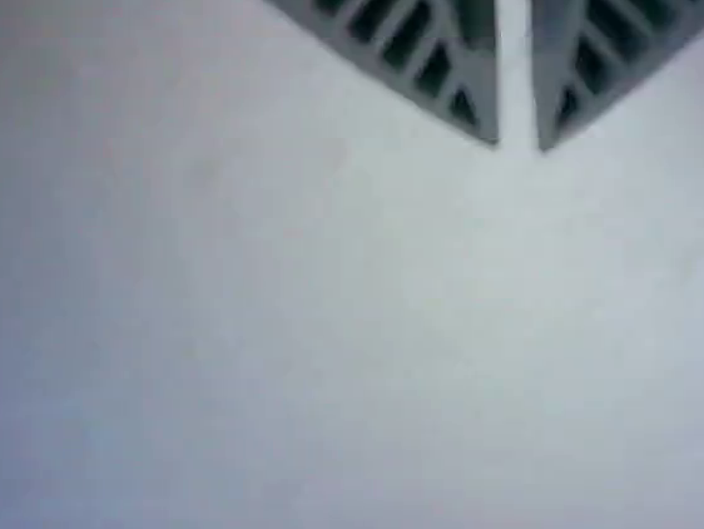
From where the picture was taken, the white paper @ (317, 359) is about 0.181m away.
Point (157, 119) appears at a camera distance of 0.191m.
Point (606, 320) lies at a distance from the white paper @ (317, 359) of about 0.094m.
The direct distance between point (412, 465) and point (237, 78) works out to 0.138m.
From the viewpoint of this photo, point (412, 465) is 0.169m away.
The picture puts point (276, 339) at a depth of 0.182m.
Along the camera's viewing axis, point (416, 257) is 0.183m out.
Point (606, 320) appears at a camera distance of 0.185m.
